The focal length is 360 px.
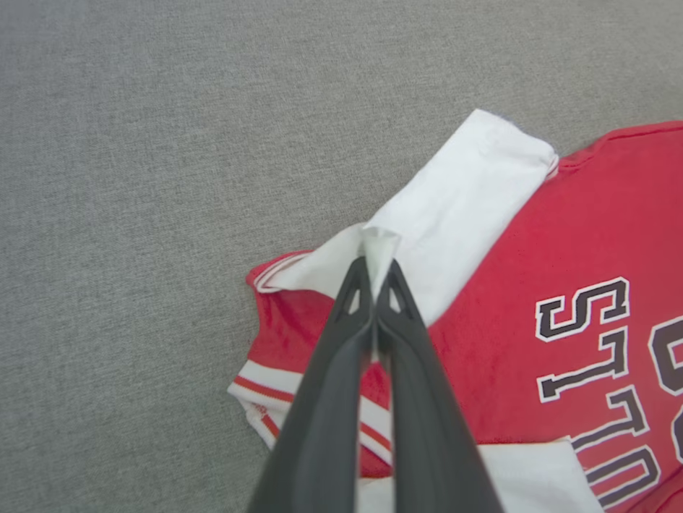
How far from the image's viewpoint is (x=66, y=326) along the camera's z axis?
16.4 centimetres

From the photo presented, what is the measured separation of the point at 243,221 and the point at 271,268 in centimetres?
3.0

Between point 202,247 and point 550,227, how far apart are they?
0.643ft

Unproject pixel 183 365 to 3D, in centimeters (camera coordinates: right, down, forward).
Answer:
(-7.2, 5.0, 16.6)

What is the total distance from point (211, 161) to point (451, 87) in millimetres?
157

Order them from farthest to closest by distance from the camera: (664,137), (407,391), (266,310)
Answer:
(664,137), (266,310), (407,391)

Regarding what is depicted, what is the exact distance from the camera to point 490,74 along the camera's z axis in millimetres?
230

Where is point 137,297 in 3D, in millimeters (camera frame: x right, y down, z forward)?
(-96, 19, 170)

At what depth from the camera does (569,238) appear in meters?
0.20

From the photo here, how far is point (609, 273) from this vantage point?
20.1cm

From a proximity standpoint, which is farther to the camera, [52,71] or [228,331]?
[52,71]

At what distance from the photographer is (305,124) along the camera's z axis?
0.20m

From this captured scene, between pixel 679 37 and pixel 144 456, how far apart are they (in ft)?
1.64

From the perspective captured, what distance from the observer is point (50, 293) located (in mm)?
167

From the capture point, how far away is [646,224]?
0.701 ft

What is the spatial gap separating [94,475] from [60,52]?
22.5 cm

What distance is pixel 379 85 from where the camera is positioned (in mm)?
216

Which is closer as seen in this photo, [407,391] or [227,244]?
[407,391]

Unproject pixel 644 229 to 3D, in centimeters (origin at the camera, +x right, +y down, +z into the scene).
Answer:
(19.6, -1.7, 21.2)

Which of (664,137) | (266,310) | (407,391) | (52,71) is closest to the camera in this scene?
(407,391)

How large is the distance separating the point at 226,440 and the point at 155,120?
0.550 ft

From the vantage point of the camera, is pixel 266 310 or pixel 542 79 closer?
pixel 266 310

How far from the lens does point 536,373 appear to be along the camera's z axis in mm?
183
